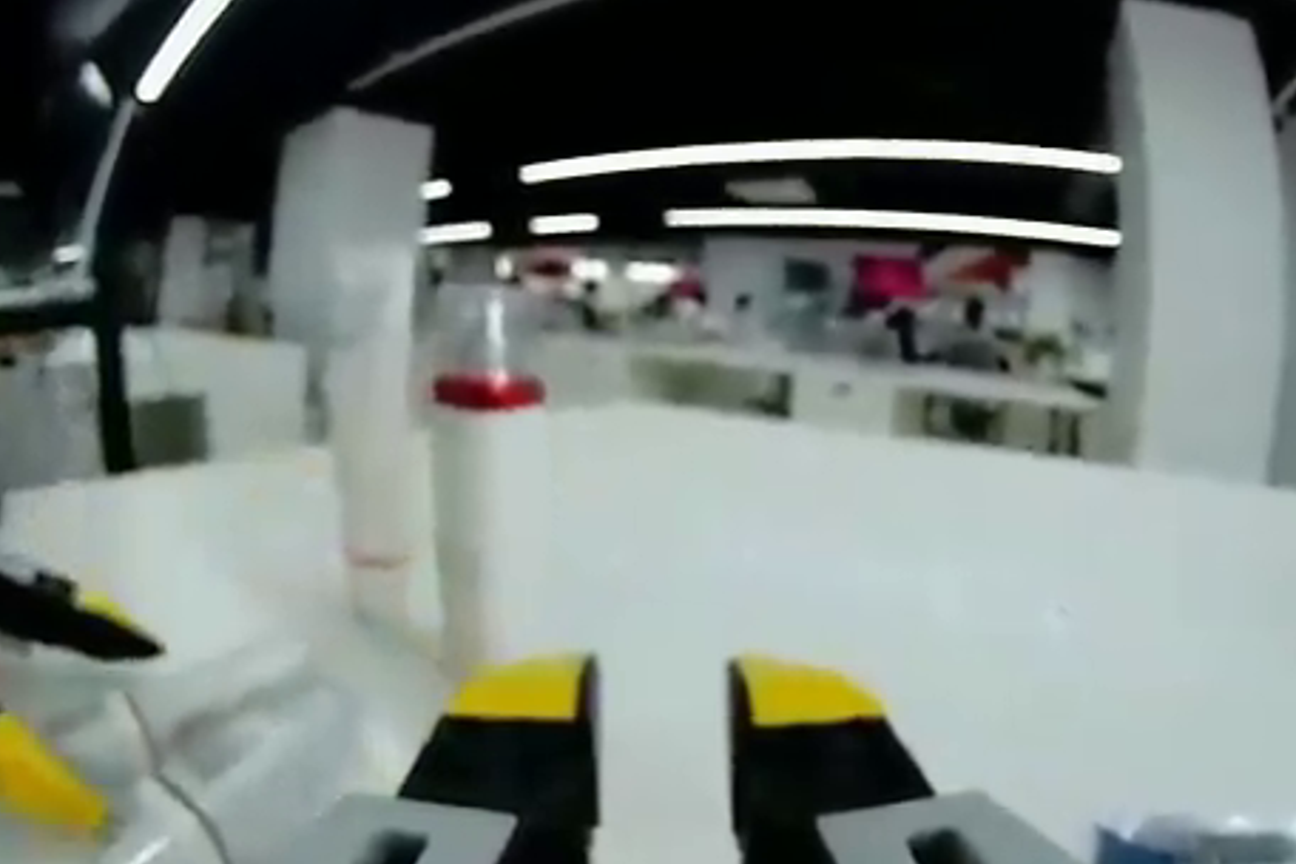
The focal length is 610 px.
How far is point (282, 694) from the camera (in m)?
0.19
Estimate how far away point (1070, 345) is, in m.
3.93
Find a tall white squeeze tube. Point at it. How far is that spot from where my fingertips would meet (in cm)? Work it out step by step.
Where the fingertips would meet: at (718, 642), depth ≈ 12.8 cm
Tall white squeeze tube: at (490, 427), depth ≈ 22.0 cm
Ahead = object depth − fingertip depth = 22.0 − 12.8 = 9.2 cm
Right of the fingertips ≈ -7.8 cm
Down from the fingertips ≈ -4.4 cm
Distance = √(ahead² + right² + down²) = √(9.2² + (-7.8)² + (-4.4)²) = 12.8 cm
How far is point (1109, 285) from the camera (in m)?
3.82
